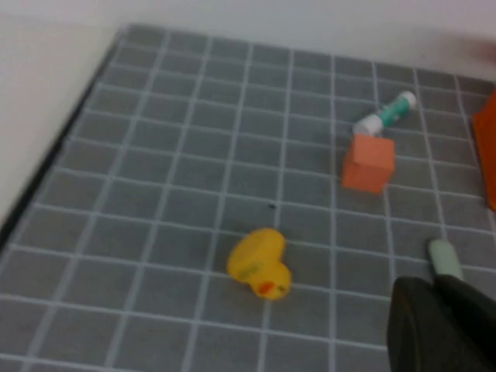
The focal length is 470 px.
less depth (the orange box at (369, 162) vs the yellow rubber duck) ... yellow rubber duck
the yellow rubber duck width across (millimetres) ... 47
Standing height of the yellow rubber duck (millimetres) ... 39
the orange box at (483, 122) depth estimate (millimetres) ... 493
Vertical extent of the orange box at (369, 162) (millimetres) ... 36
